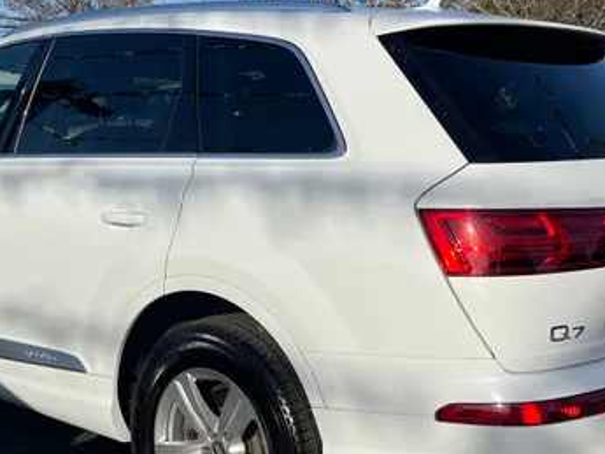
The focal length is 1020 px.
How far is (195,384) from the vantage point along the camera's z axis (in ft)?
10.6

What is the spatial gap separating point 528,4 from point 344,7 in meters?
22.3

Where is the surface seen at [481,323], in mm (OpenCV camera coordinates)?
(457, 247, 2631)

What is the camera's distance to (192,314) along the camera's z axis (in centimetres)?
334

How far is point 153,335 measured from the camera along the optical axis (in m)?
3.45

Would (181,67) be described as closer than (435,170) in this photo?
No

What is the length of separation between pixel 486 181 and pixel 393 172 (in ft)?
0.85

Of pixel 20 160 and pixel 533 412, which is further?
pixel 20 160

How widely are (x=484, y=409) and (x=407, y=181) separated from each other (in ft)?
2.08

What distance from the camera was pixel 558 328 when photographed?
2.68 meters

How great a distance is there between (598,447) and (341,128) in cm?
114

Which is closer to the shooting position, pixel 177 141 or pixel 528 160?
pixel 528 160

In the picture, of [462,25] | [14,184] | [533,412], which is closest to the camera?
[533,412]

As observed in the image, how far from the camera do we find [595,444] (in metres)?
2.73

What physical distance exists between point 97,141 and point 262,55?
80 cm

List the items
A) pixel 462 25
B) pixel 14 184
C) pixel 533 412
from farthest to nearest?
pixel 14 184, pixel 462 25, pixel 533 412

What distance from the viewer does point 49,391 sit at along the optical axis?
12.3 ft

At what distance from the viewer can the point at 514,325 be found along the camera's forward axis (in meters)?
2.63

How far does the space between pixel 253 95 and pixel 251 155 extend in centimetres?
23

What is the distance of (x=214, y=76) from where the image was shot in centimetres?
345

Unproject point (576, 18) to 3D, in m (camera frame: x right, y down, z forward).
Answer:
(6.43, -4.91, 24.27)

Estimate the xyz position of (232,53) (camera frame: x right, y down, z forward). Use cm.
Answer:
(-24, -59, 343)

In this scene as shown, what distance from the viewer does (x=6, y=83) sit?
4.26m
